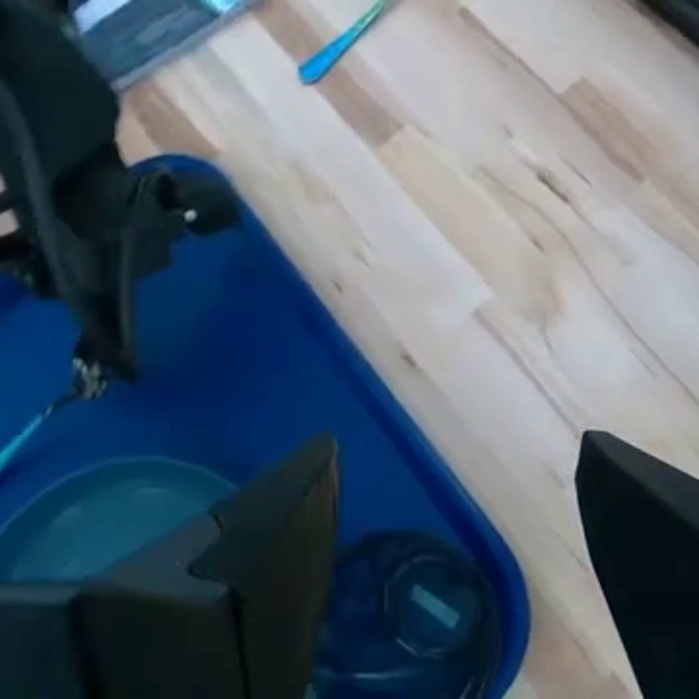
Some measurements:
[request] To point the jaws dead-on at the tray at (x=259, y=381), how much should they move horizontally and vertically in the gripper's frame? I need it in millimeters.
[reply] 114 millimeters to the left, 117 millimeters down
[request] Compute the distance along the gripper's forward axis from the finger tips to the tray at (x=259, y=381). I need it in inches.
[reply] 12.4 inches
